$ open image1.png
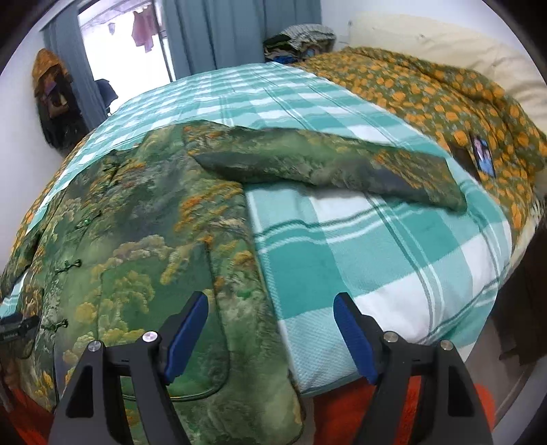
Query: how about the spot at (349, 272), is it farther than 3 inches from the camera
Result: Yes.
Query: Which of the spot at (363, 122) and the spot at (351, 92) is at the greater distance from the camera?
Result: spot at (351, 92)
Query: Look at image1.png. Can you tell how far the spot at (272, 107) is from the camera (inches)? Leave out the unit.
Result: 18.7
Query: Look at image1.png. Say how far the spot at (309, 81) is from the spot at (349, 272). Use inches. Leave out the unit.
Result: 30.8
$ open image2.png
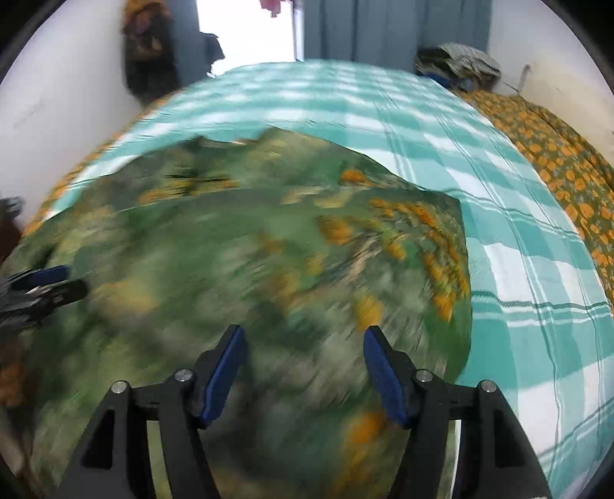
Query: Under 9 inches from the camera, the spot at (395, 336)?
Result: Yes.
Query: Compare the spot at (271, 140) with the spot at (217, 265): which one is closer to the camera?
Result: spot at (217, 265)
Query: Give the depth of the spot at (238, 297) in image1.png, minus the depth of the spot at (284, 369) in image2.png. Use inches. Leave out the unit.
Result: 1.4
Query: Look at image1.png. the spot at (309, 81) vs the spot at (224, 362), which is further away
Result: spot at (309, 81)
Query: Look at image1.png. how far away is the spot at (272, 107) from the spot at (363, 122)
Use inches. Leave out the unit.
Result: 9.3
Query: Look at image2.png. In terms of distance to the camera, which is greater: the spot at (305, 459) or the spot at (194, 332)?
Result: spot at (194, 332)
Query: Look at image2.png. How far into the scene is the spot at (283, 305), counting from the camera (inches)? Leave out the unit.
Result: 5.3
